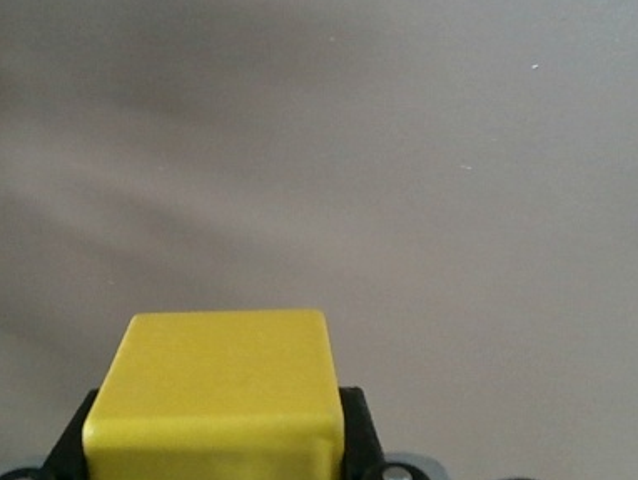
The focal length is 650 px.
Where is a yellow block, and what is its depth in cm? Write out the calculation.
Position in the image: (214, 445)
Opposite edges: (84, 445), (343, 445)
Size in pixels = 343 − 84 = 259 px
Actual size ≈ 4.8 cm
Depth = focal length × actual size / size in pixels = 650 × 4.8 / 259 = 12.0 cm
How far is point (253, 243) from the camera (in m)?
0.48
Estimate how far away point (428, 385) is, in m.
0.51
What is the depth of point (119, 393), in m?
0.13
